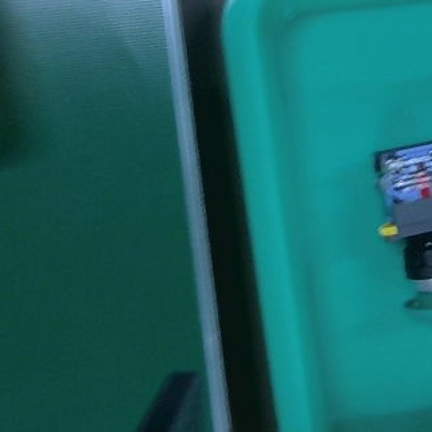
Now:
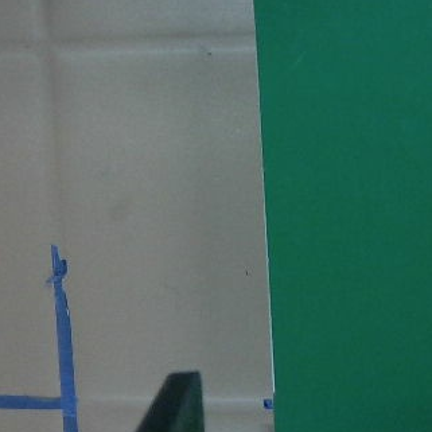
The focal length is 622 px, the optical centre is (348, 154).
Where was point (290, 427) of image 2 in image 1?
out of view
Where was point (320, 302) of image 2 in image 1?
out of view
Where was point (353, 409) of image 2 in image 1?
out of view
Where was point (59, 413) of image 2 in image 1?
out of view
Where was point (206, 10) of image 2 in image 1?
out of view
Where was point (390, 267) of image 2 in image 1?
out of view
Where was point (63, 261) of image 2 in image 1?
out of view
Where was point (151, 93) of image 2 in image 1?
out of view
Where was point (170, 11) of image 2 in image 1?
out of view
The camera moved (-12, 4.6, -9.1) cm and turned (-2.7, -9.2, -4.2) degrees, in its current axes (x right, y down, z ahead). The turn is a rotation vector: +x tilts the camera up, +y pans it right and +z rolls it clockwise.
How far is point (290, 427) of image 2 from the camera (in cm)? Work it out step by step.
Same point in image 1: out of view, so can't triangulate
Estimated depth ≈ 34.6 cm
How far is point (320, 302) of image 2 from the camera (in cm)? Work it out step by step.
Same point in image 1: out of view, so can't triangulate
Estimated depth ≈ 33.9 cm
